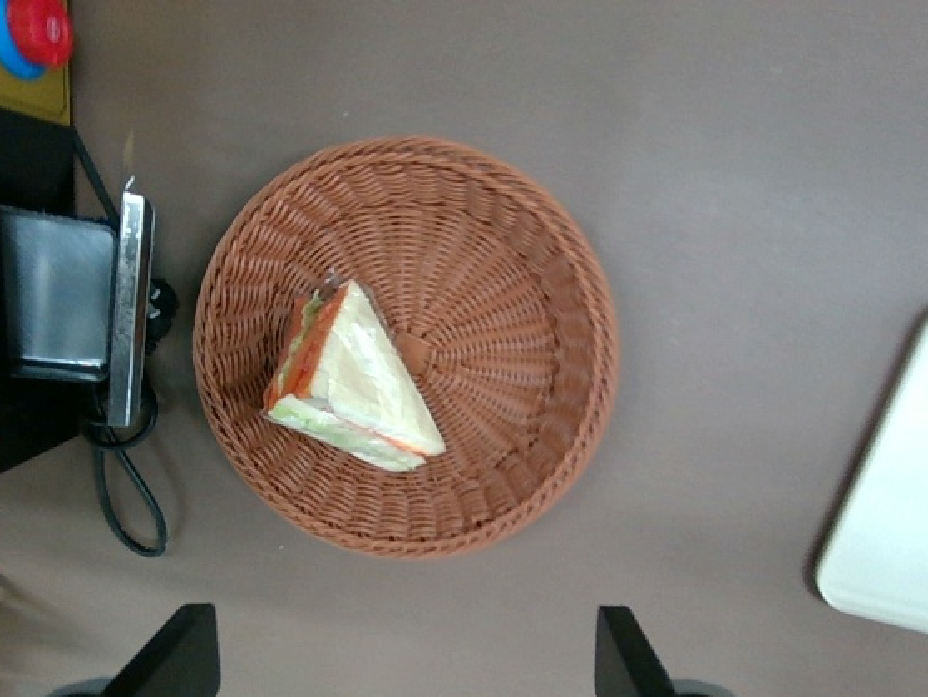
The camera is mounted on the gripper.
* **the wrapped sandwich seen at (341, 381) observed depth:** 0.39 m
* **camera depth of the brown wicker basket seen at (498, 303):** 0.47 m
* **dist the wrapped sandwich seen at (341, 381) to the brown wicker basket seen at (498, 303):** 0.14 m
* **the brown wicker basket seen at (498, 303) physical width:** 0.29 m
